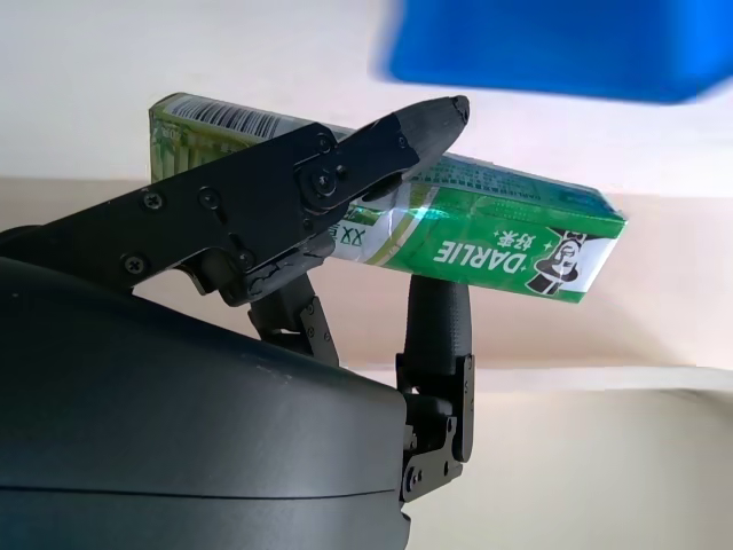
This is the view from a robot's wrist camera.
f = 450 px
[request] Range to the spot at pixel (637,501)?
[reply] 33 inches
[request] Which one is closer to the lens, the spot at pixel (603,41) or the spot at pixel (675,120), in this image?
[reply] the spot at pixel (603,41)
[request] Estimate depth: the spot at pixel (288,92).
[reply] 13 inches
[request] Depth of the spot at pixel (603,144) from the viewer?
[reply] 17 inches
